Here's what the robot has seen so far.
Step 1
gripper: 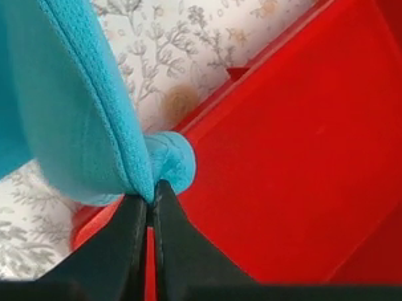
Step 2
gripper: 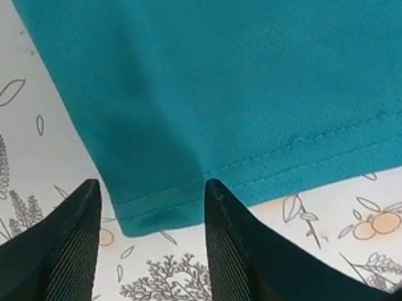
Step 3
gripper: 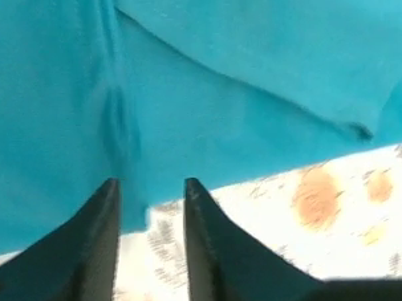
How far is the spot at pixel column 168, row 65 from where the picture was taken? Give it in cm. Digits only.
22.0
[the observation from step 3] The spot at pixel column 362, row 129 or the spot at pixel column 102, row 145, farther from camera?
spot at pixel column 362, row 129
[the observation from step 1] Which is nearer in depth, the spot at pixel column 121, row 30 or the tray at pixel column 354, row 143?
spot at pixel column 121, row 30
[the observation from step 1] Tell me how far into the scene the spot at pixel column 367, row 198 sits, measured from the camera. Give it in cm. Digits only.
61.9
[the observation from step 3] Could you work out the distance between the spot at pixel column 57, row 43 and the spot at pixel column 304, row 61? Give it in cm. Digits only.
11.1
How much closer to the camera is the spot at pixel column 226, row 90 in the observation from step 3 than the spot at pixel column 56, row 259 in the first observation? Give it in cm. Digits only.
22.1
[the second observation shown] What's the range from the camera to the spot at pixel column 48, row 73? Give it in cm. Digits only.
14.4
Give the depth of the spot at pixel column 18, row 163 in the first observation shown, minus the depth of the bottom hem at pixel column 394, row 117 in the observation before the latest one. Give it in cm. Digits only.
26.4
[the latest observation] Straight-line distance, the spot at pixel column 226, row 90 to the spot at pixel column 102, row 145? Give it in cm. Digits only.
6.1
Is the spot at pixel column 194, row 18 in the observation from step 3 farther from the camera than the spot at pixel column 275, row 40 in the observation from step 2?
Yes
